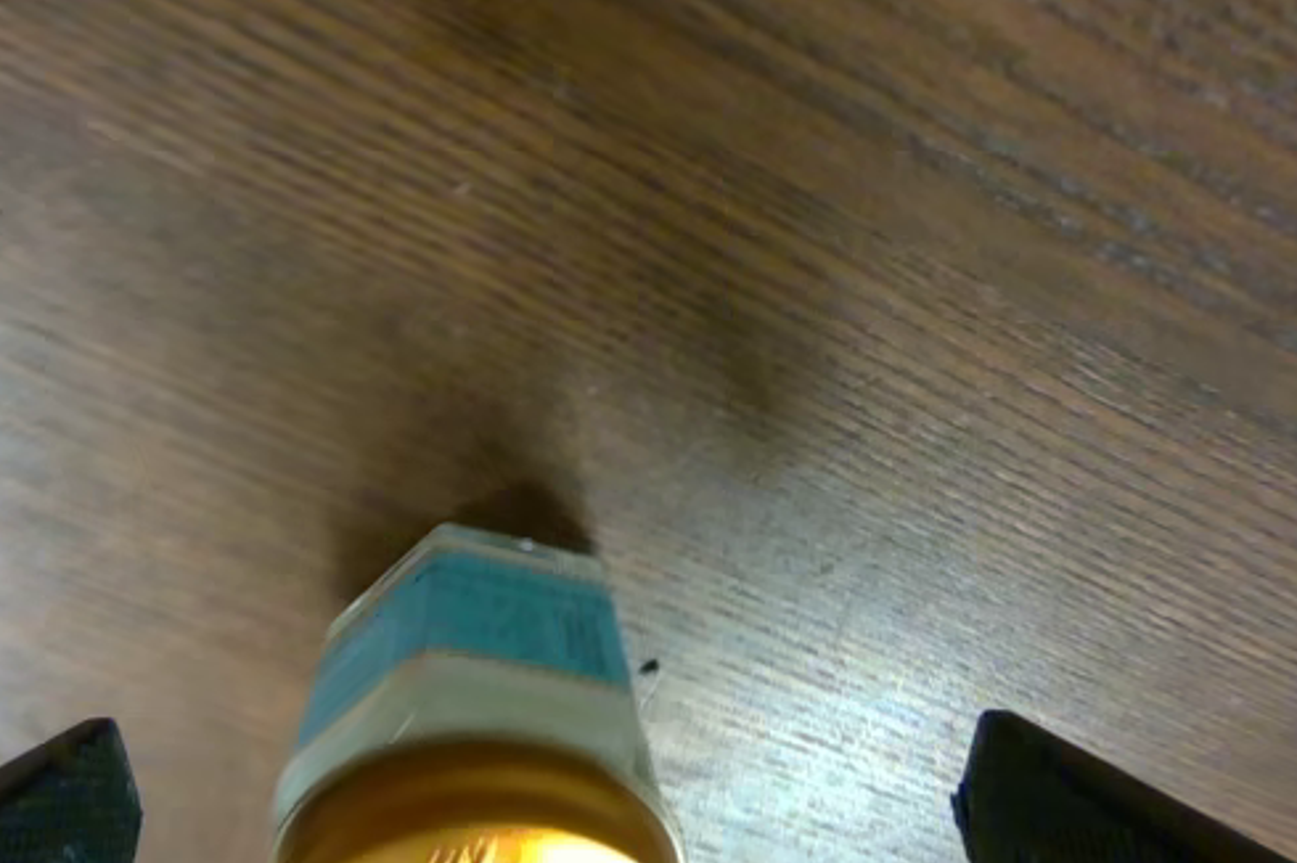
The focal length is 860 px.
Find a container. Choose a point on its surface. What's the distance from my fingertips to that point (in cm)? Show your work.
Where the fingertips would meet: pixel (547, 764), depth ≈ 9.5 cm
Container: pixel (467, 811), depth ≈ 7.3 cm
Forward = object depth - fingertip depth = 7.3 - 9.5 = -2.2 cm
Right of the fingertips ≈ -0.7 cm
Down from the fingertips ≈ -0.4 cm
Distance = √(forward² + right² + down²) = √((-2.2)² + (-0.7)² + (-0.4)²) = 2.3 cm
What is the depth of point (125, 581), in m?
0.117
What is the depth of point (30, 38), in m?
0.092
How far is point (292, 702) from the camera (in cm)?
12.5
